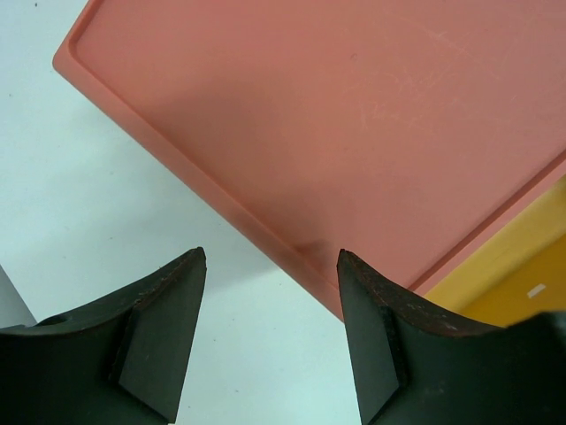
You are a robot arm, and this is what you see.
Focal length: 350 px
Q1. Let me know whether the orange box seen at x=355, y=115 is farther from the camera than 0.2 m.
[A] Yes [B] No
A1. B

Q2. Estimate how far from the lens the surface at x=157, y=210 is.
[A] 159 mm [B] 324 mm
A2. B

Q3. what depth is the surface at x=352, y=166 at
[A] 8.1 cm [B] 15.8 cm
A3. B

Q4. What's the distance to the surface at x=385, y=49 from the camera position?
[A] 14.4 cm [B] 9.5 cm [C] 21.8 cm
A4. A

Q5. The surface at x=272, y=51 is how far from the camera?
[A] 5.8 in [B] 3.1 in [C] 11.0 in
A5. A

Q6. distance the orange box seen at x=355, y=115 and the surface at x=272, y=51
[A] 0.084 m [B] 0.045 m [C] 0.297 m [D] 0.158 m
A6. B

